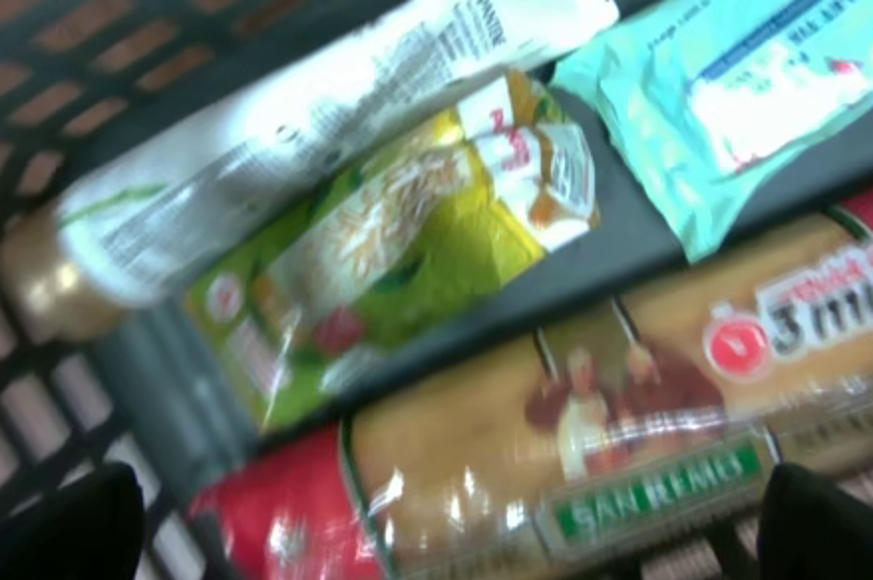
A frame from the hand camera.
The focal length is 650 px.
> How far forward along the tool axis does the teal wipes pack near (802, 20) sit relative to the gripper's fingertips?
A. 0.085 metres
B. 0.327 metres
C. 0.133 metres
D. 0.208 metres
C
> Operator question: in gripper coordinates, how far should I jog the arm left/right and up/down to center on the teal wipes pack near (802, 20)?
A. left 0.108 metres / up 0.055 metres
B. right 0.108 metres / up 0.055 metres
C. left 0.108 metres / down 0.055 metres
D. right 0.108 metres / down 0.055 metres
B
